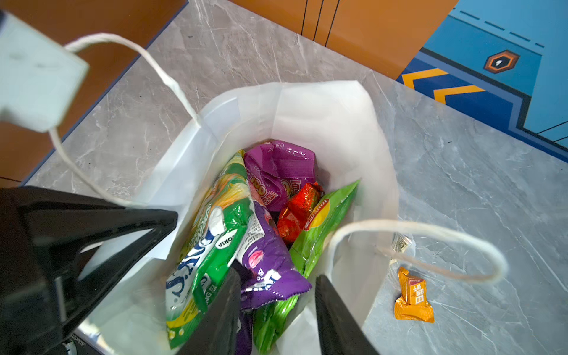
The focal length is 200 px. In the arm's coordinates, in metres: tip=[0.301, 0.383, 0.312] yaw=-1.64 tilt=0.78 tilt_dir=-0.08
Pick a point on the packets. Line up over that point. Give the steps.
Packets: at (215, 245)
Where the gripper would land: (274, 267)
Error right in the image: about -0.044 m
Error up in the image: about 0.016 m
Image right, in the arm's axes = (cos(yaw), sin(yaw)) = (cos(-1.64), sin(-1.64)) = (-0.069, -0.998)
Image up, in the arm's axes = (-sin(yaw), cos(yaw)) = (0.998, -0.069)
Move = error right * image right + error up * image up = -0.044 * (-0.069, -0.998) + 0.016 * (0.998, -0.069) = (0.019, 0.043) m
New position = tip + move = (0.301, 0.383) + (0.019, 0.043) = (0.320, 0.426) m
Distance to move = sqrt(0.019^2 + 0.043^2) = 0.047 m
Lined up before moving (within 0.02 m)? 0.047 >= 0.02, so no
